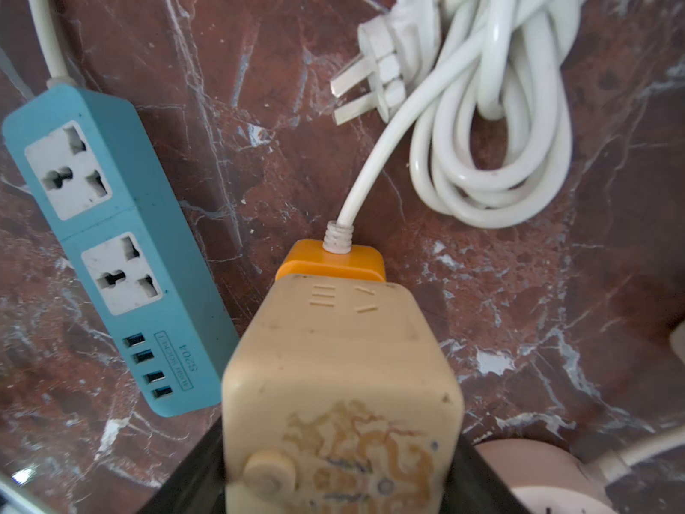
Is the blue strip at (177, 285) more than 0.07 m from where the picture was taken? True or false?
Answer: True.
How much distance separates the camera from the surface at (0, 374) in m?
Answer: 0.202 m.
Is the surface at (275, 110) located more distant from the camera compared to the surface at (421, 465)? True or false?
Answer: True.
